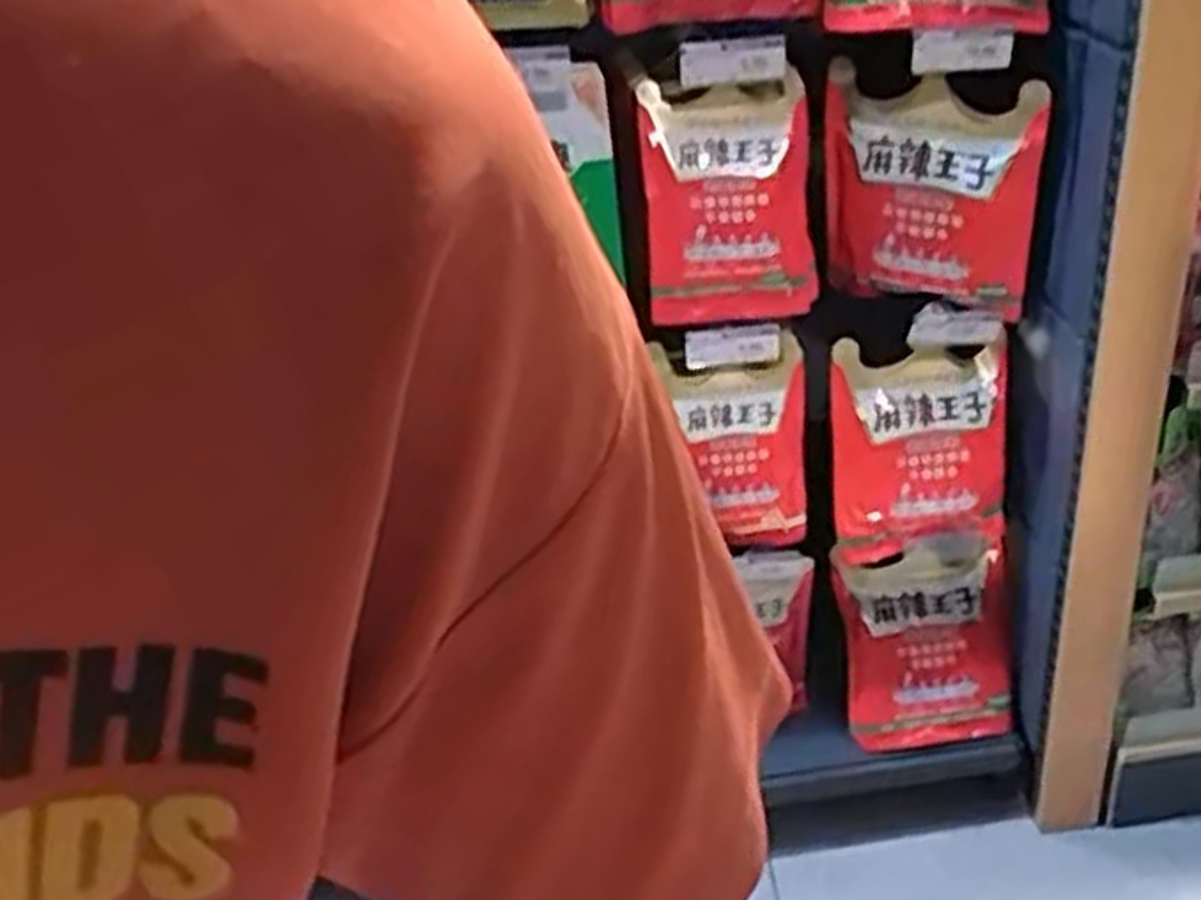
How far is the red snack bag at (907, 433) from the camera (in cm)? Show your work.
Edges: (850, 339), (850, 562)
Real size: about 27.0 cm
Apparent size = 562 - 339 = 223 px
Focal length: about 1270 px
Distance from the camera = focal length * real size / apparent size = 1270 * 27.0 / 223 = 153.8 cm
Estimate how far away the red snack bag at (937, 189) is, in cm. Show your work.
Edges: (832, 60), (1014, 320)
Real size: about 34.3 cm
Apparent size = sqrt((1014 - 832)^2 + (320 - 60)^2) = 317 px
Distance from the camera = focal length * real size / apparent size = 1270 * 34.3 / 317 = 137.4 cm
